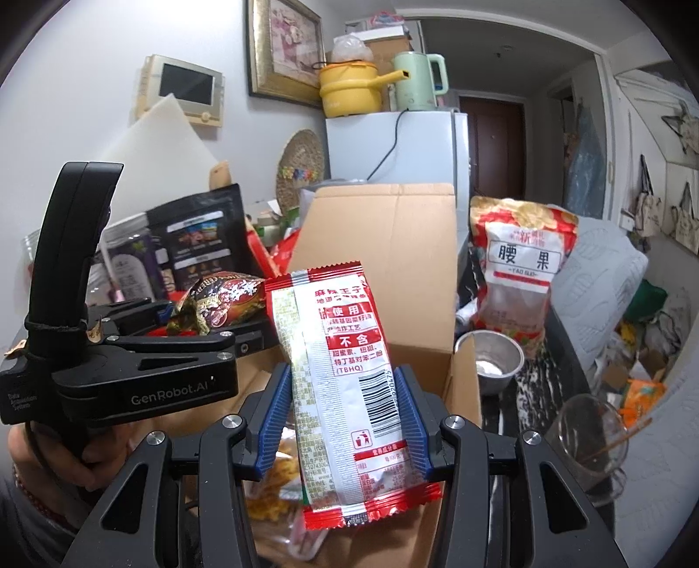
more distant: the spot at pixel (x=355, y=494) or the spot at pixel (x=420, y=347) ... The spot at pixel (x=420, y=347).
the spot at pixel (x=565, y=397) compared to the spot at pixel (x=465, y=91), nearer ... The spot at pixel (x=565, y=397).
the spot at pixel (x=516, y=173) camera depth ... 108 inches.
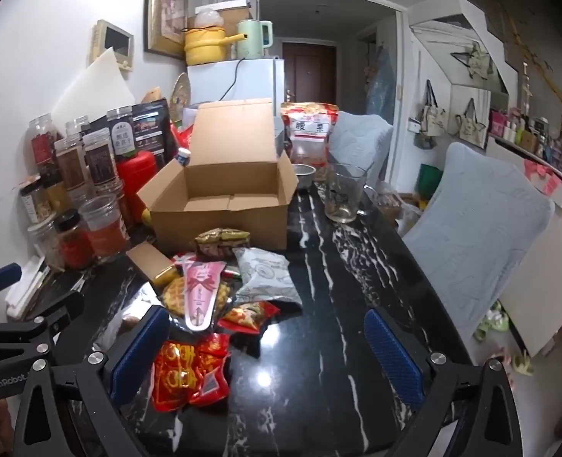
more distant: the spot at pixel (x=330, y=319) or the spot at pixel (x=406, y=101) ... The spot at pixel (x=406, y=101).
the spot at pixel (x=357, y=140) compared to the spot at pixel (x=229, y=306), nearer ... The spot at pixel (x=229, y=306).
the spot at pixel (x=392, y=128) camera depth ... 27 inches.
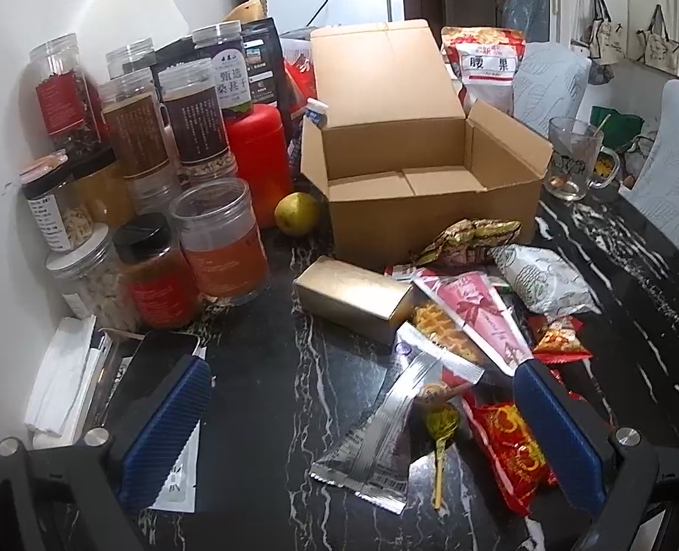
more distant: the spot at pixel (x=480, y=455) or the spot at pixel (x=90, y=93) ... The spot at pixel (x=90, y=93).
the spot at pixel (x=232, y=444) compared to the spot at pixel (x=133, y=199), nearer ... The spot at pixel (x=232, y=444).
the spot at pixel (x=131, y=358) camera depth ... 13 inches.
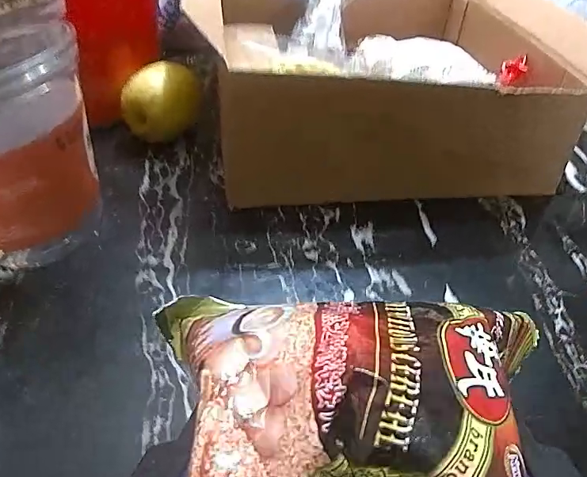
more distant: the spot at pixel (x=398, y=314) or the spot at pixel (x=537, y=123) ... The spot at pixel (x=537, y=123).
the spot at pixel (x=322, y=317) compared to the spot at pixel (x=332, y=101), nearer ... The spot at pixel (x=322, y=317).
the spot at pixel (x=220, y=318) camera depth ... 4 inches.
